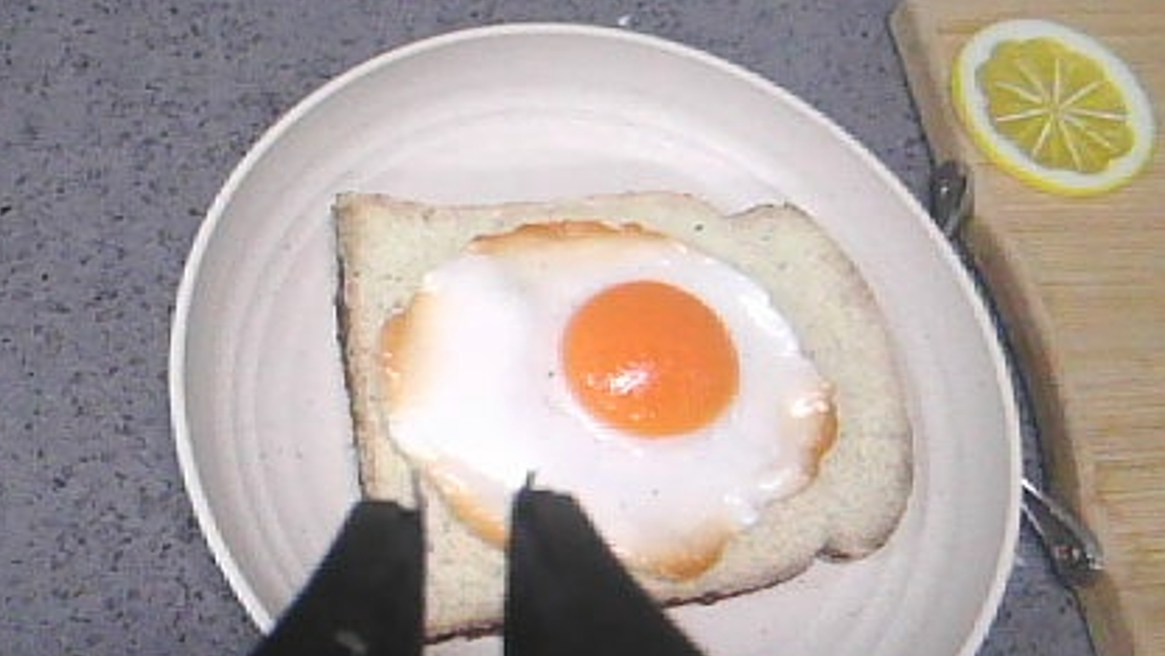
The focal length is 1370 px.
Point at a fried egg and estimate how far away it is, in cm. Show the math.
Location: (600, 363)
Opposite edges: (470, 241), (727, 541)
Size in the image = sqrt((727 - 470)^2 + (541 - 241)^2) = 395 px
Real size ≈ 9.0 cm
Distance = focal length * real size / size in the image = 1370 * 9.0 / 395 = 31.2 cm
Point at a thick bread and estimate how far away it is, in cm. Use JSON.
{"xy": [387, 236], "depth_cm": 32.9}
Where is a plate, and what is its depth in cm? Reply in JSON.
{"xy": [505, 110], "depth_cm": 36.7}
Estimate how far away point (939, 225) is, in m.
0.379
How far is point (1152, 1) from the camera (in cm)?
42.5
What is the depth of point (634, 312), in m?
0.320
